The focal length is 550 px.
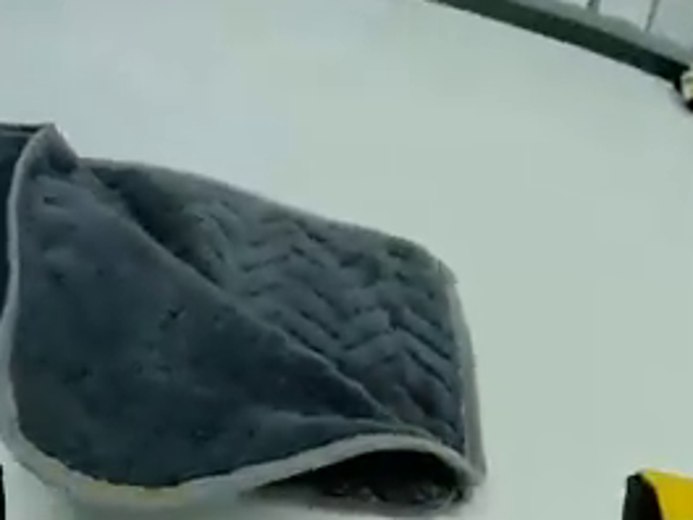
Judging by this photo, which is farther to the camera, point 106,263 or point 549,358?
point 549,358

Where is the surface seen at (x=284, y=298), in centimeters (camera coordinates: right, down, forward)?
(-2.7, 1.7, 24.6)

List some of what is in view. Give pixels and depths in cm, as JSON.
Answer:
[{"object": "table", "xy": [691, 277], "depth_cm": 34.0}]

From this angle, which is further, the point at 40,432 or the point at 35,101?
the point at 35,101

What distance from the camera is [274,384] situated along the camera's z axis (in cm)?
19.1

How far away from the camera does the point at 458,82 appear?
21.57 inches

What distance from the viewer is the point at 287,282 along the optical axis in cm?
25.3

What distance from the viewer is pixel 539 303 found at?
0.28 metres

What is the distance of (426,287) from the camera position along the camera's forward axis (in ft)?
0.89

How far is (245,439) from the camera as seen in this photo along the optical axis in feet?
0.55

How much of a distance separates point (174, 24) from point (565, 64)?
0.56m

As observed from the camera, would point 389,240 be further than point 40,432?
Yes

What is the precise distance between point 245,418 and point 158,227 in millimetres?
124

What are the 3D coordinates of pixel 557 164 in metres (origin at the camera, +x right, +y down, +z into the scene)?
(0.178, -0.078, 0.437)

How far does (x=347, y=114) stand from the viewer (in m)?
0.43

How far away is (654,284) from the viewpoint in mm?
322

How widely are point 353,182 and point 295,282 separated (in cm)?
11.0
